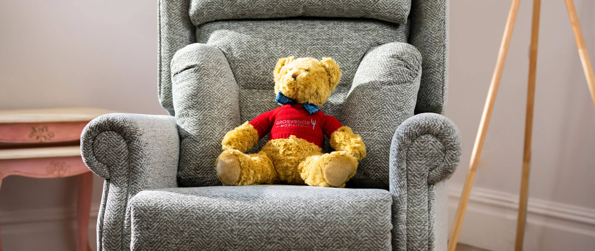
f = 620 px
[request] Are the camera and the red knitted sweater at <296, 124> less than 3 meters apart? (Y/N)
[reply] Y
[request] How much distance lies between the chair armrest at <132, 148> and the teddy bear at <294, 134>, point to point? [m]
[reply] approx 0.34 meters
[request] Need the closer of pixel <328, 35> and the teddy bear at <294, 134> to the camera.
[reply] The teddy bear at <294, 134> is closest.
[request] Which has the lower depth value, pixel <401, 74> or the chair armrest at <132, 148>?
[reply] The chair armrest at <132, 148> is closest.
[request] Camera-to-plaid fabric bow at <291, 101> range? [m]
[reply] Depth: 1.34 meters.
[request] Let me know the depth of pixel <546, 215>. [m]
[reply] Somewhere near 1.78 meters.
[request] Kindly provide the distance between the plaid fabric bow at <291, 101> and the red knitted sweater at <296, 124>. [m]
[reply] roughly 0.05 meters
